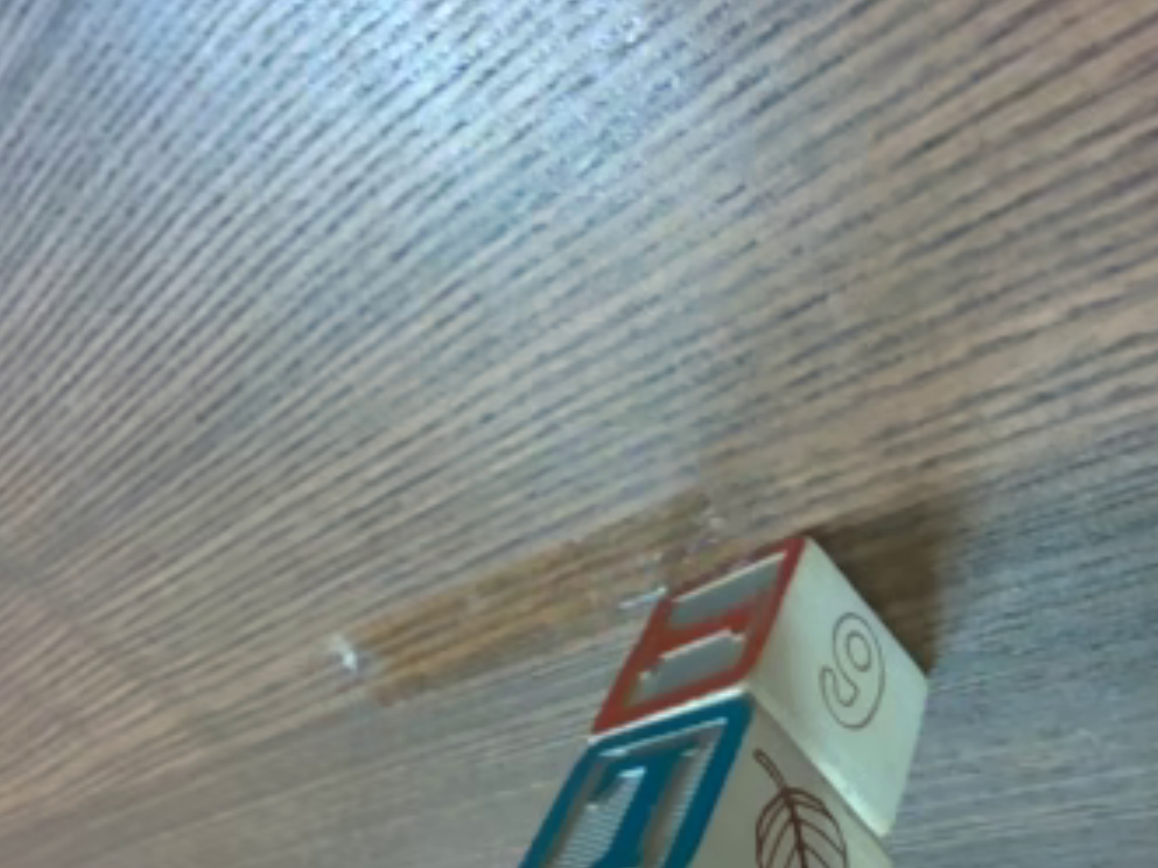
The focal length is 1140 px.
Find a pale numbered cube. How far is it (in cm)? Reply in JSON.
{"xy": [767, 631], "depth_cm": 13.8}
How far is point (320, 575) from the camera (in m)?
0.19
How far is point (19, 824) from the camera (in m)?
0.31
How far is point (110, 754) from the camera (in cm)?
26.4
